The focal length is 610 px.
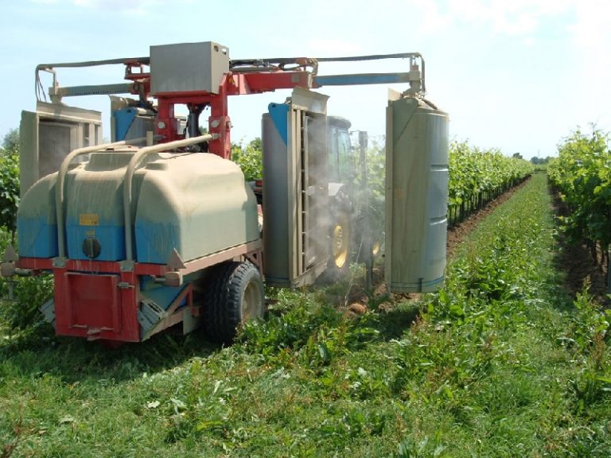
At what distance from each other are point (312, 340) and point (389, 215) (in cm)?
193

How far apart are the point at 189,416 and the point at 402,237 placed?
3.41 metres

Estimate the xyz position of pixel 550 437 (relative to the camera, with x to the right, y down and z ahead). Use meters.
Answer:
(1.63, 1.39, 4.07)

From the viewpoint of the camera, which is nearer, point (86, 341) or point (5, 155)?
point (86, 341)

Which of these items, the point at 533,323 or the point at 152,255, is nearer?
the point at 152,255

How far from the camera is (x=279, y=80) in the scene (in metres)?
7.03

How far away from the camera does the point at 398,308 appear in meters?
7.24

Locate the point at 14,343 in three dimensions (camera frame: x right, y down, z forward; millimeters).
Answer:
(-2739, 1083, 5762)

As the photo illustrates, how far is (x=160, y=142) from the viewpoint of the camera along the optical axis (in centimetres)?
699

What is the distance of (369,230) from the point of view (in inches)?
358

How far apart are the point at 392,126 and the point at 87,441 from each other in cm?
436

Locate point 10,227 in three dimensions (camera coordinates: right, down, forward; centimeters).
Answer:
(-527, -4, 1095)

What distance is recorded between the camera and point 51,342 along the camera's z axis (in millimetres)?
5918

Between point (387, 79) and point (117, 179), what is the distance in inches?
131

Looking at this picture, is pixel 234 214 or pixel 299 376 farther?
pixel 234 214

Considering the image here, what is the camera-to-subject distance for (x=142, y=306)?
5.22 m

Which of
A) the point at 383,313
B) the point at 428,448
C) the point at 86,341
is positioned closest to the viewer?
the point at 428,448

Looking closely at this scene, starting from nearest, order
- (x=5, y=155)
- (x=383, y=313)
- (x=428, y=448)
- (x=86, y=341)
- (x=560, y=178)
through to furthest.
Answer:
1. (x=428, y=448)
2. (x=86, y=341)
3. (x=383, y=313)
4. (x=5, y=155)
5. (x=560, y=178)

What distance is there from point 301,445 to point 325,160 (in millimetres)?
4494

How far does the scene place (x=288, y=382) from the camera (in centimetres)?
495

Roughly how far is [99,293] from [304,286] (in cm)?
248

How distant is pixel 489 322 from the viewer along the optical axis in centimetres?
619

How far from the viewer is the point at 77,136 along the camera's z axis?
23.8ft
